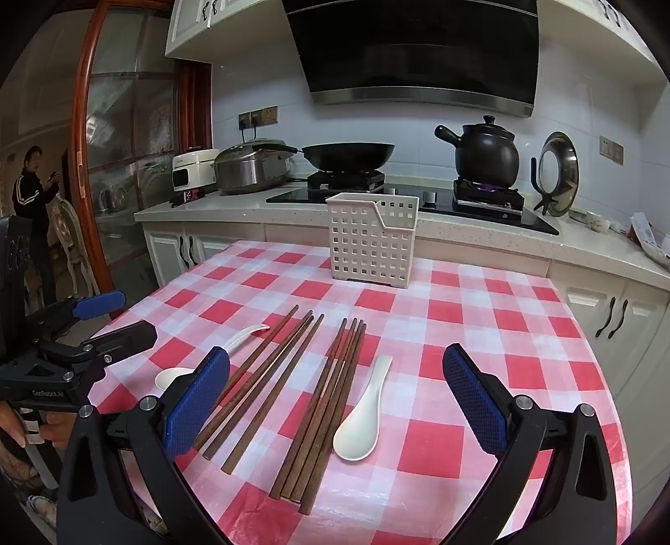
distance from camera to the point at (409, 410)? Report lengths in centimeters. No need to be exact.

The depth is 22 cm.

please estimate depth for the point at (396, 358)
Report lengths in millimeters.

I'd say 292 mm.

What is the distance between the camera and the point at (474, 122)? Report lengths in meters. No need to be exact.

0.80 m from the camera.

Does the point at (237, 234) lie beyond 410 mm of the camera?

Yes

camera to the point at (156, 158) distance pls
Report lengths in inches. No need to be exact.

Approximately 44 in.

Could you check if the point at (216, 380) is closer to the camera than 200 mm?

Yes

